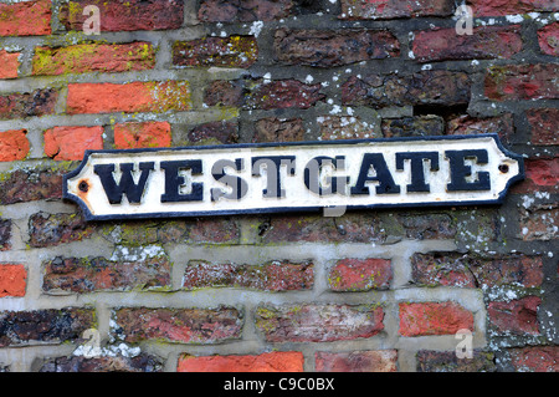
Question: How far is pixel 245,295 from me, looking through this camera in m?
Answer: about 1.38 m

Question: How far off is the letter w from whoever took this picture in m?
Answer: about 1.39 m

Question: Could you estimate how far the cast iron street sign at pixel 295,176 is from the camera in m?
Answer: about 1.39 m

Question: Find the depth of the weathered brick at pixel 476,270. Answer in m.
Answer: about 1.37 m

